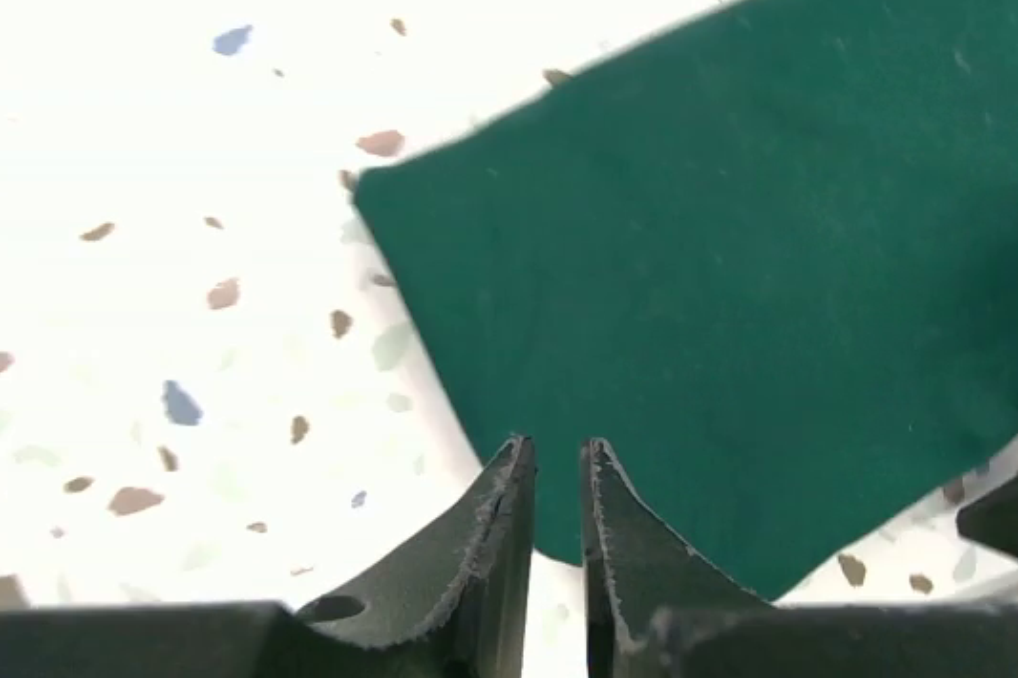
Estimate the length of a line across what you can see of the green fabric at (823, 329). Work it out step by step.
Actual size ~ 23.0 cm
Opposite edges: (683, 30), (905, 504)
Size in pixels = sqrt((905 - 683)**2 + (504 - 30)**2) = 523 px
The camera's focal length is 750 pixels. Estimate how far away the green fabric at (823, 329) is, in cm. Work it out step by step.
Distance from the camera = focal length * actual size / size in pixels = 750 * 23.0 / 523 = 33.0 cm
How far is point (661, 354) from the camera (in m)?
0.31
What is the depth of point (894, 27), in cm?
32.1
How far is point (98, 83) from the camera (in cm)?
30.0
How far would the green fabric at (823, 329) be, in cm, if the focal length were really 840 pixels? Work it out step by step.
Distance from the camera = focal length * actual size / size in pixels = 840 * 23.0 / 523 = 36.9 cm
